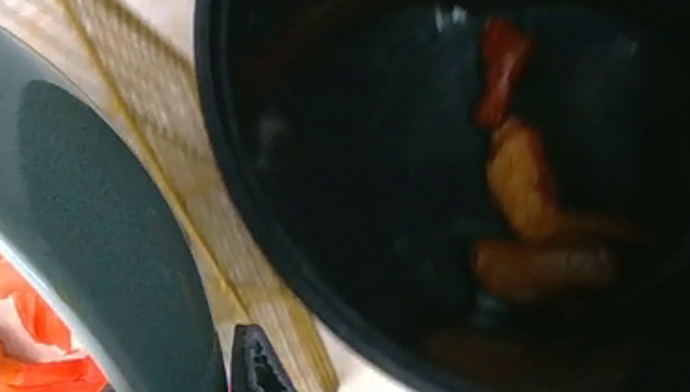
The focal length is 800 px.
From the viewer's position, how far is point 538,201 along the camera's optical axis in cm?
45.1

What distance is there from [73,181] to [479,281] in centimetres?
37.4

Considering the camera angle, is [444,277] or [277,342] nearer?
[444,277]

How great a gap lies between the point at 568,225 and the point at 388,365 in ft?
0.844

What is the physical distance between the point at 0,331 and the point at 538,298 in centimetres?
33.2

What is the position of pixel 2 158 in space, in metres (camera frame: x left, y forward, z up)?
(0.037, 0.083, 0.004)

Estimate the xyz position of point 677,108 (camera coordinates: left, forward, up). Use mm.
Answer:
(-174, 456, 46)

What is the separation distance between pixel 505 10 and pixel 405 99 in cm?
7.4

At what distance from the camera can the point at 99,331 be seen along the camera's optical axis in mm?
81

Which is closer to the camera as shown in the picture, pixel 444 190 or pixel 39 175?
pixel 39 175

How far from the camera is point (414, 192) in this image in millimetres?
464

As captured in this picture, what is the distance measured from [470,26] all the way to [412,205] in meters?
0.104

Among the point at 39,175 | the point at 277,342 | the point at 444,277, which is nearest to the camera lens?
the point at 39,175

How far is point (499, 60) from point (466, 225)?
0.304ft

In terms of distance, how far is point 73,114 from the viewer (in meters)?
0.103

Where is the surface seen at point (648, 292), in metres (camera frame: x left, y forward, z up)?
(-0.150, 0.427, -0.049)

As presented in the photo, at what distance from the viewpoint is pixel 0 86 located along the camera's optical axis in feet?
0.302

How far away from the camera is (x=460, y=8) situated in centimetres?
45.4

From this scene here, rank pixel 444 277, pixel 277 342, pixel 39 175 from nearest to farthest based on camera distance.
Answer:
pixel 39 175 → pixel 444 277 → pixel 277 342

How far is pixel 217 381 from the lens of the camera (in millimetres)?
106

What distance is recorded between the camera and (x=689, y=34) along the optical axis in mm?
426

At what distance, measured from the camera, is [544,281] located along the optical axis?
440mm
